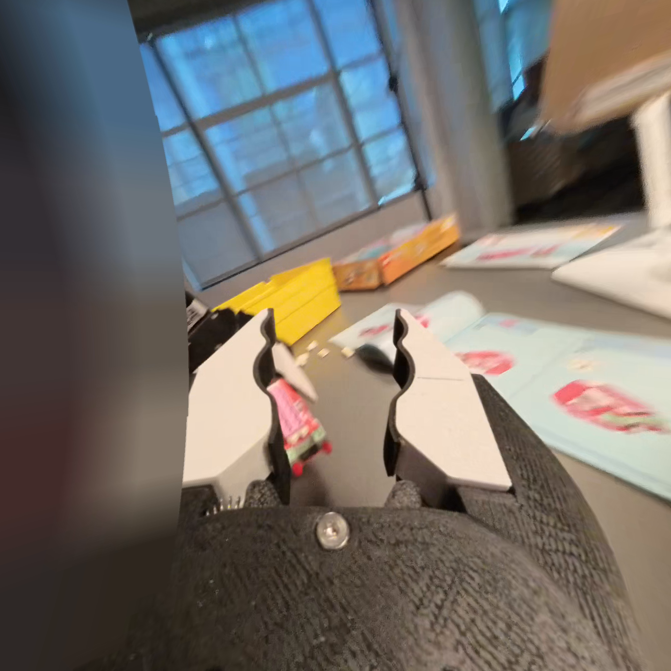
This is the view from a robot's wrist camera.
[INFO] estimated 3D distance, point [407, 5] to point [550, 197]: 244 centimeters
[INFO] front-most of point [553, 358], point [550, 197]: Point [553, 358]
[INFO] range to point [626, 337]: 22 centimeters
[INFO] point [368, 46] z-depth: 289 centimeters
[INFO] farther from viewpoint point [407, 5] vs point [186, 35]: Point [407, 5]
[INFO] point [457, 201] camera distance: 344 centimeters
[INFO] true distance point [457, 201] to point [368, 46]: 185 centimeters
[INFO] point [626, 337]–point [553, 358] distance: 5 centimeters
